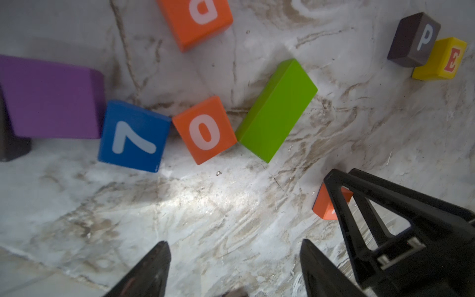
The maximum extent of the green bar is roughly 0.060 m.
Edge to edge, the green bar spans 0.031 m.
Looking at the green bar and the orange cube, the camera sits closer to the orange cube.
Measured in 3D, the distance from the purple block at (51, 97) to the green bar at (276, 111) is 0.113 m.
